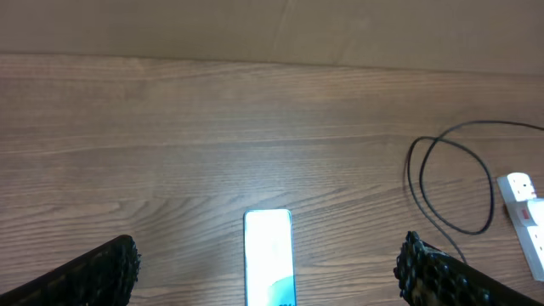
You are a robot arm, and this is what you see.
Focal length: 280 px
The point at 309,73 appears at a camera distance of 56.0 cm.
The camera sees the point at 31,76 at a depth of 43.8 cm.
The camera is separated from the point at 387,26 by 48.8 cm.
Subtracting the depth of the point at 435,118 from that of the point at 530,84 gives 10.7 cm.
